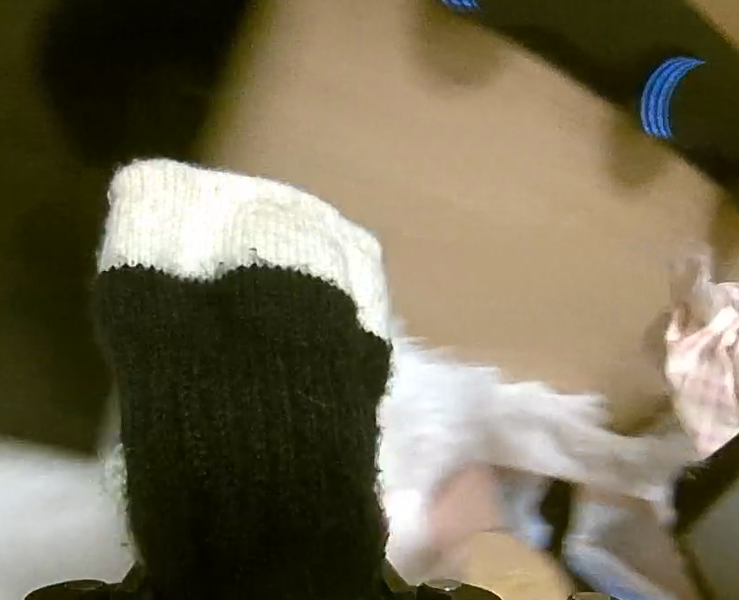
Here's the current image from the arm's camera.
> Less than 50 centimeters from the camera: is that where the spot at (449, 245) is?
yep
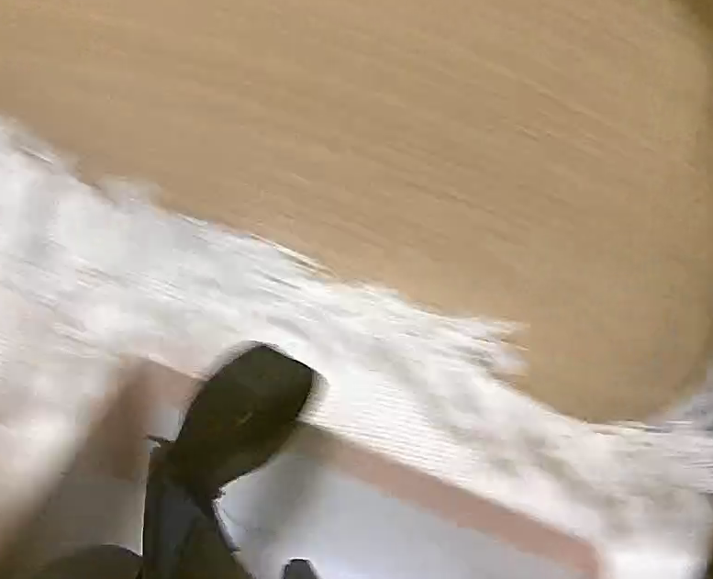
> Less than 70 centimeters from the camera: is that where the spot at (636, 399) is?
yep
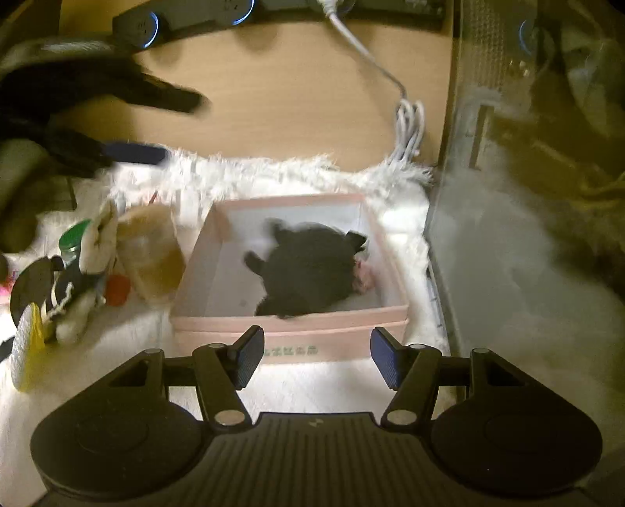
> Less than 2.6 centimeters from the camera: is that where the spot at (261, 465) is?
nope
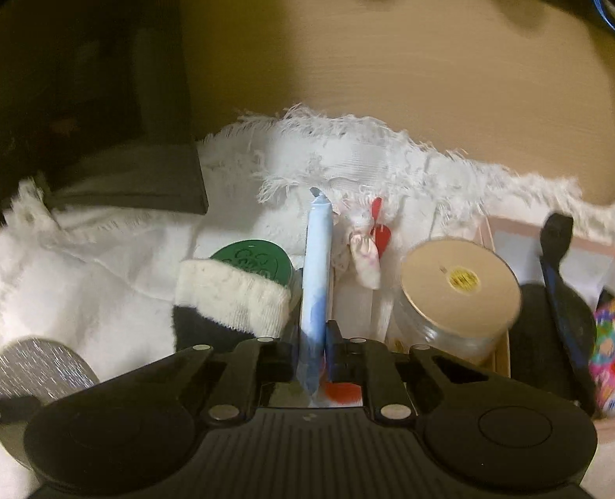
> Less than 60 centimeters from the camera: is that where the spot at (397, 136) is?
yep
